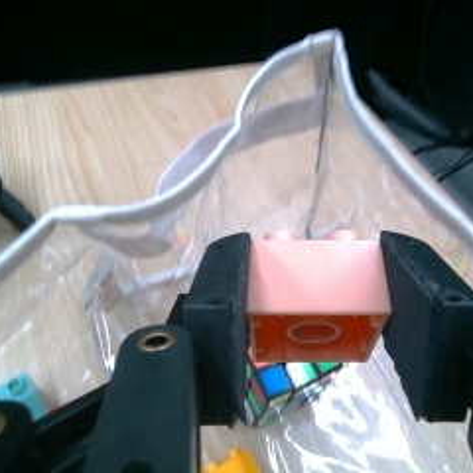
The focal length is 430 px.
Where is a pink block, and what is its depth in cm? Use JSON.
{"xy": [316, 296], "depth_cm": 9.9}
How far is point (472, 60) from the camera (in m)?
1.342
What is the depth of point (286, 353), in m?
0.114
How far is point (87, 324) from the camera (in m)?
0.321
